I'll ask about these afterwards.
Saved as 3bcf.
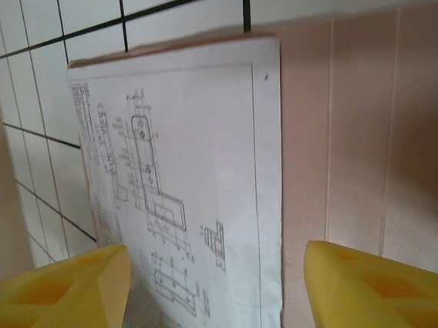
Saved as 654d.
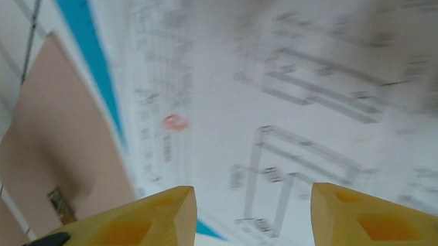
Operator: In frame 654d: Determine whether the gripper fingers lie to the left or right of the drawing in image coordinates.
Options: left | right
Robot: left
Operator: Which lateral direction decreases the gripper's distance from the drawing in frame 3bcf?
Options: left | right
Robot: left
